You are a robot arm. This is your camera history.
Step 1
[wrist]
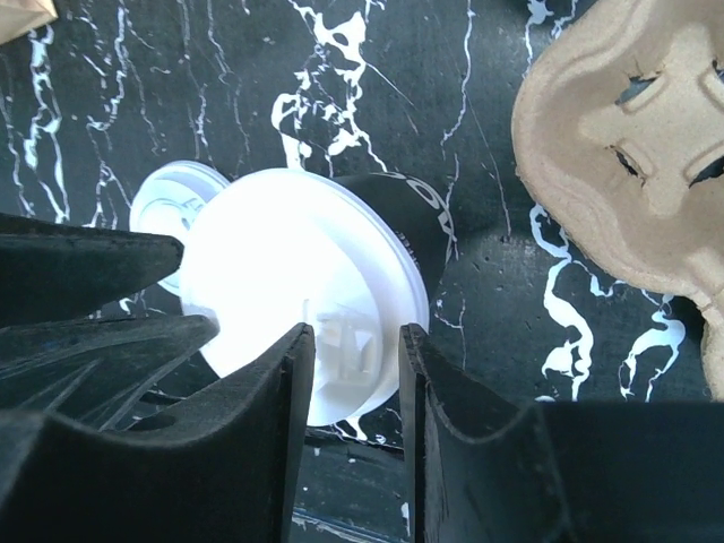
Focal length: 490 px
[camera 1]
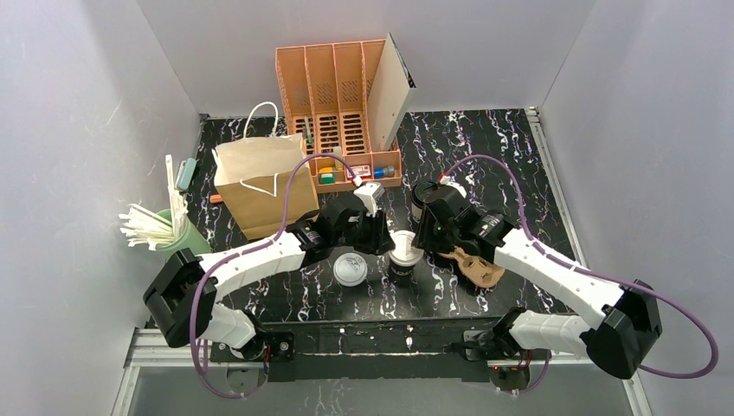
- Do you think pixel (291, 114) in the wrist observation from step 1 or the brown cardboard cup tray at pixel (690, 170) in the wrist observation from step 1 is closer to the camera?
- Should be the brown cardboard cup tray at pixel (690, 170) in the wrist observation from step 1.
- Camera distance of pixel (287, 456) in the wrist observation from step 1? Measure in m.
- That's 0.117 metres.
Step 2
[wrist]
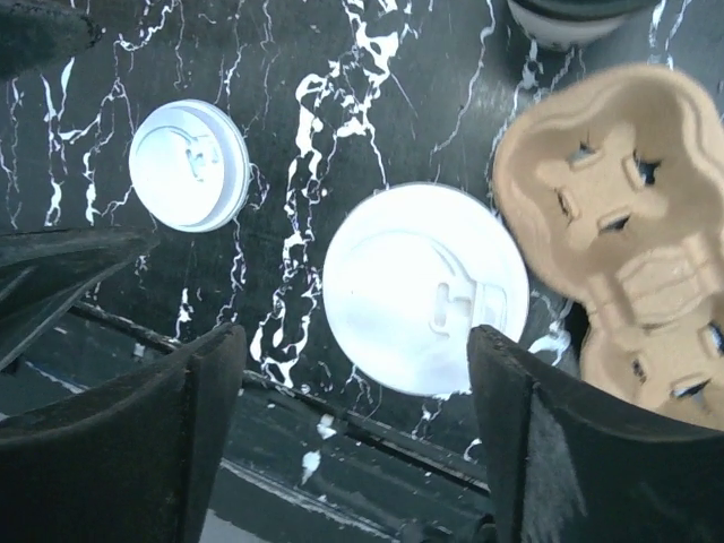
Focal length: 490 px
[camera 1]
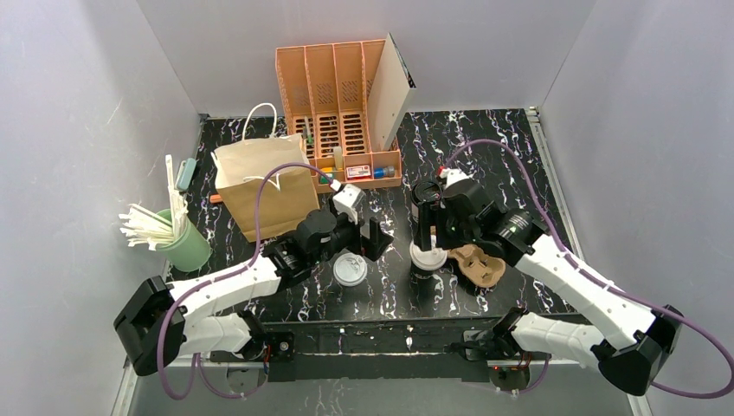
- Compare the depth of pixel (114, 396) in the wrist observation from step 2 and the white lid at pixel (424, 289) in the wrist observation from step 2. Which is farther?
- The white lid at pixel (424, 289) in the wrist observation from step 2 is further away.
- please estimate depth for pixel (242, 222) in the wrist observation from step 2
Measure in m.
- Roughly 0.350 metres from the viewpoint.
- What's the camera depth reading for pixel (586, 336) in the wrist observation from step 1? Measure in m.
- It's 0.243 metres away.
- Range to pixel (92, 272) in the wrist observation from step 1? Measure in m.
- About 0.177 metres.
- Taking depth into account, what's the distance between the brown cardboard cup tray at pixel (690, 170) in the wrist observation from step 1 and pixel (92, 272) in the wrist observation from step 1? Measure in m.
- Roughly 0.235 metres in a straight line.
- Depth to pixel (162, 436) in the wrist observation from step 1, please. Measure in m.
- It's about 0.066 metres away.
